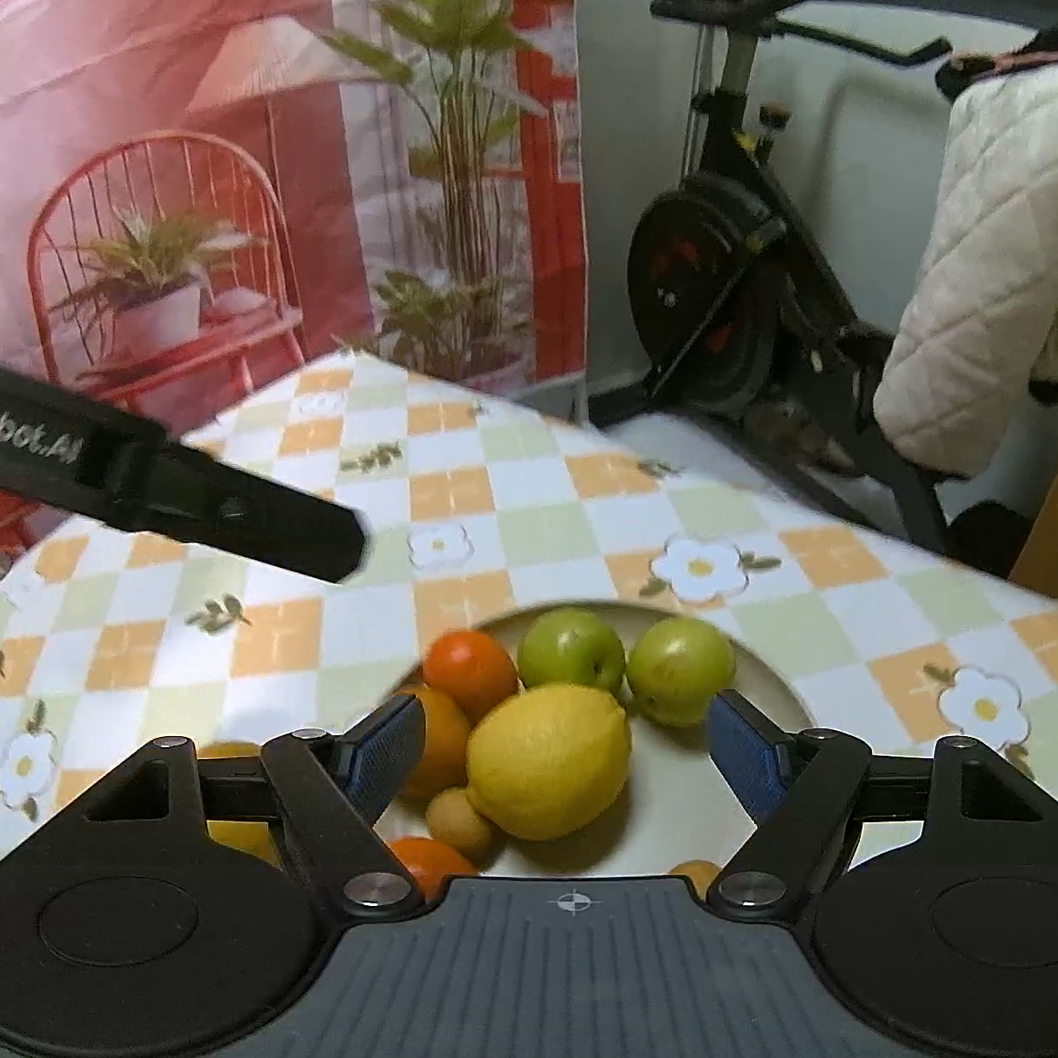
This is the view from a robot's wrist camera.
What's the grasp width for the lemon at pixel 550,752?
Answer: Approx. 2.3 inches
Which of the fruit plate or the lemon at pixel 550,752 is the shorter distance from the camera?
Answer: The lemon
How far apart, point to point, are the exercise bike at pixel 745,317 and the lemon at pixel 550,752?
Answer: Approx. 42.0 inches
